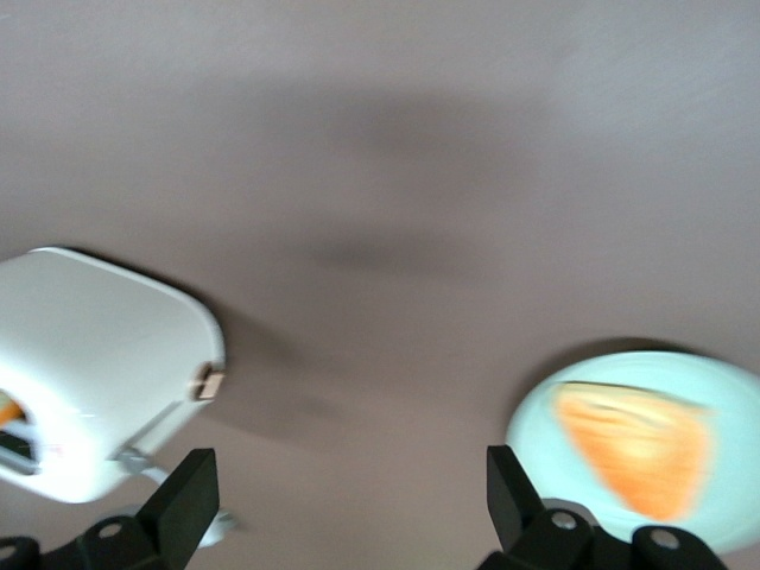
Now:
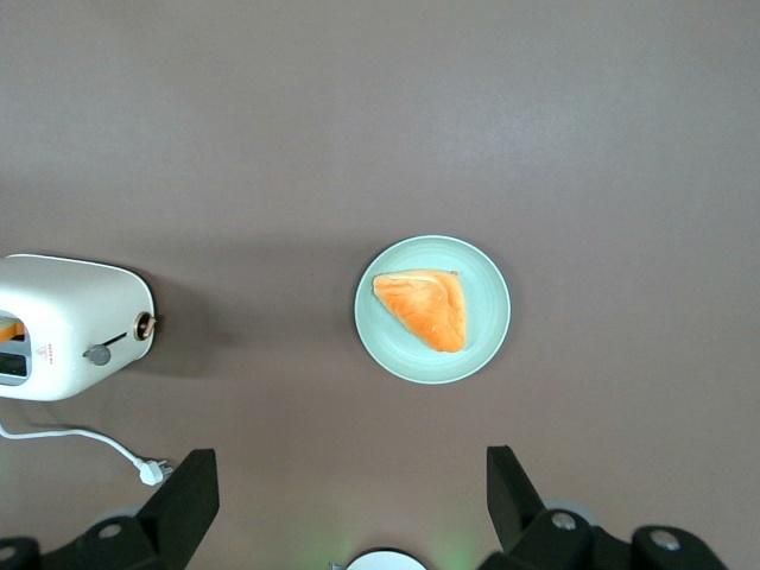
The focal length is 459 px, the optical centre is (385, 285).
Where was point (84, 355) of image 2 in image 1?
[110, 459]
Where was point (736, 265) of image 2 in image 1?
out of view
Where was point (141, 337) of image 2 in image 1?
[199, 398]
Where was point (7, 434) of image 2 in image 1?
hidden
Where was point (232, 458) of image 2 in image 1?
[302, 532]
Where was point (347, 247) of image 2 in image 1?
[522, 330]
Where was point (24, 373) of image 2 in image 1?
[29, 456]
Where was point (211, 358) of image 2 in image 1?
[292, 421]
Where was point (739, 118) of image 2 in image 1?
out of view
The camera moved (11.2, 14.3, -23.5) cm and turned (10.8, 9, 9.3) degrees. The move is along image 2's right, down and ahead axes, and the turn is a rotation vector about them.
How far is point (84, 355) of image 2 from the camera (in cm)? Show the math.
In image 1: (110, 459)
Lens distortion: small
With the camera's turn undone = (110, 459) rotated by (-10.8, -9, -9.3) degrees = (9, 658)
Disparity in y = 658 − 355 = 303 px
Pixels from centre = 658 − 285 = 373 px
Depth = (focal length × move down − pixels from centre × move ahead) ÷ disparity = (459 × 14.3 − 373 × (-23.5)) ÷ 303 = (6563.7 − (-8765.5)) ÷ 303 = 15329.2 ÷ 303 = 50.6 cm
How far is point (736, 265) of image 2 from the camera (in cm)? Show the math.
In image 1: out of view, so can't triangulate
Estimated depth ≈ 57.2 cm
